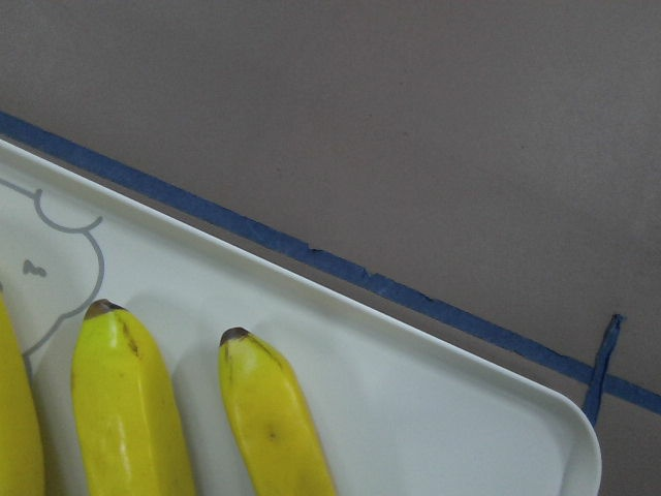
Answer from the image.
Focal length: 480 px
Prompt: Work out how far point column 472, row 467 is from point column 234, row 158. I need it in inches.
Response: 7.4

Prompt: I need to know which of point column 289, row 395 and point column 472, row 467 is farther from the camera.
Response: point column 472, row 467

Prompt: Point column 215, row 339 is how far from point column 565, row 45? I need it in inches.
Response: 10.2

